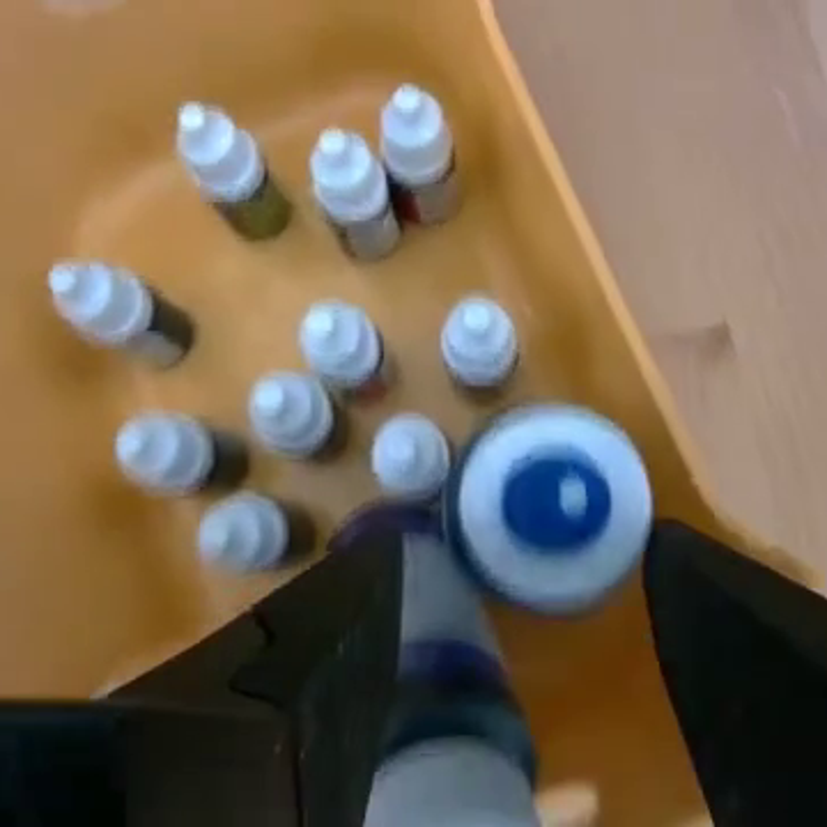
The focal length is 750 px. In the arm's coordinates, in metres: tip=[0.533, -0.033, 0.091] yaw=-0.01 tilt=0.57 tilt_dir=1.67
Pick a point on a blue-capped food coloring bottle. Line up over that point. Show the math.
Blue-capped food coloring bottle: at (547, 506)
Where the gripper would land: (532, 551)
Offset right in the image ≈ 0.002 m
Offset up in the image ≈ 0.006 m
Image right, in the arm's axes = (cos(yaw), sin(yaw)) = (cos(-0.01), sin(-0.01)) = (1.000, -0.010)
Image up, in the arm's axes = (-sin(yaw), cos(yaw)) = (0.010, 1.000)
Move = offset right × image right + offset up × image up = 0.002 × (1.000, -0.010) + 0.006 × (0.010, 1.000) = (0.002, 0.006) m
New position = tip + move = (0.533, -0.033) + (0.002, 0.006) = (0.535, -0.027) m
Distance to move = √(0.002² + 0.006²) = 0.006 m
Lined up before moving (within 0.02 m)? 0.006 < 0.02, so yes
